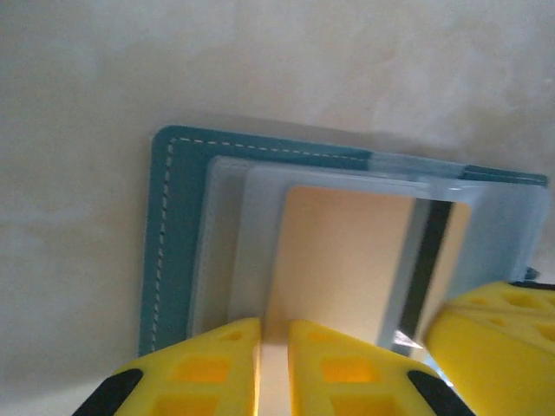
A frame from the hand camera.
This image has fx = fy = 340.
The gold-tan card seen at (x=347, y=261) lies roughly 0.029m from the fingertips.
